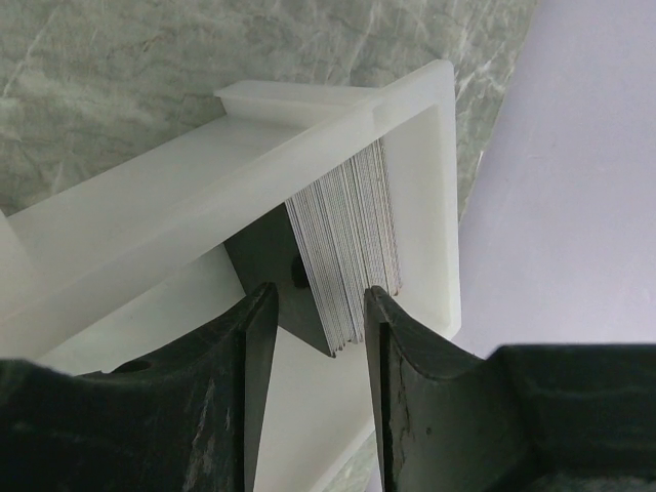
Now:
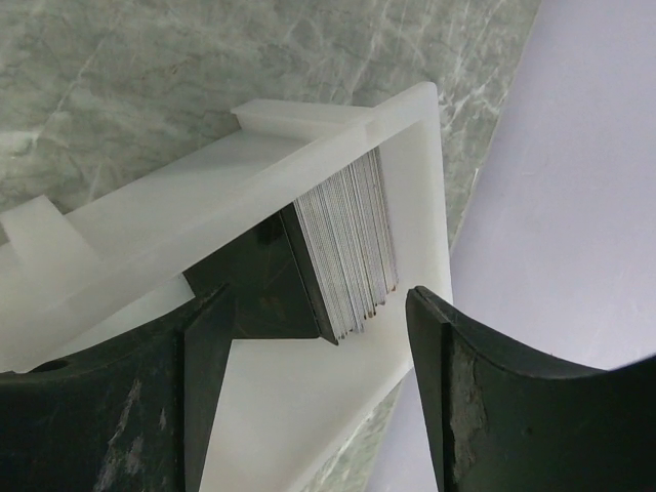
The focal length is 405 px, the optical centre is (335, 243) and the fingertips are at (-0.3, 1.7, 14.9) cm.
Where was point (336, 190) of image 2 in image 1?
[336, 185]
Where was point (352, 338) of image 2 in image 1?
[350, 349]
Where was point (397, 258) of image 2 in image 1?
[400, 259]
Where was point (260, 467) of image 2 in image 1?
out of view
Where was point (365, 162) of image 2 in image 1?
[368, 152]
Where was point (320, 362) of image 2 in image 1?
[317, 374]
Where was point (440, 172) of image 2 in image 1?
[453, 163]
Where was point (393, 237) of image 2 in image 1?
[396, 235]
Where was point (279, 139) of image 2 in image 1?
[270, 126]
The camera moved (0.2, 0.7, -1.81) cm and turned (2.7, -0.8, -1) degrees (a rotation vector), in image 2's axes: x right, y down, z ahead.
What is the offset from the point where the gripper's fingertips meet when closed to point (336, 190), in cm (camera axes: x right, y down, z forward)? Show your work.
Match in image 1: (336, 185)
Lens distortion: small, but the point shifts too little to triangulate reliably
Estimated depth ≈ 15.0 cm
Right of the camera = (x − centre x) × depth ÷ focal length = (336 − 335) × 15.0 ÷ 405 = 0.0 cm
Down from the camera = (y − centre y) × depth ÷ focal length = (190 − 243) × 15.0 ÷ 405 = -2.0 cm
Offset = (right, down, depth) − fingertips = (0.0, -2.0, 15.0) − (-0.3, 1.7, 14.9) = (0.3, -3.7, 0.1) cm
Between the fingers? no
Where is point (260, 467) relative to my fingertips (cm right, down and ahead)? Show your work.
Match in image 1: out of view, so can't triangulate
Estimated depth ≈ 15.1 cm
Right of the camera = (x − centre x) × depth ÷ focal length = (260 − 335) × 15.1 ÷ 405 = -2.8 cm
Down from the camera = (y − centre y) × depth ÷ focal length = (467 − 243) × 15.1 ÷ 405 = 8.4 cm
Offset = (right, down, depth) − fingertips = (-2.8, 8.4, 15.1) − (-0.3, 1.7, 14.9) = (-2.5, 6.7, 0.2) cm
Between the fingers? no
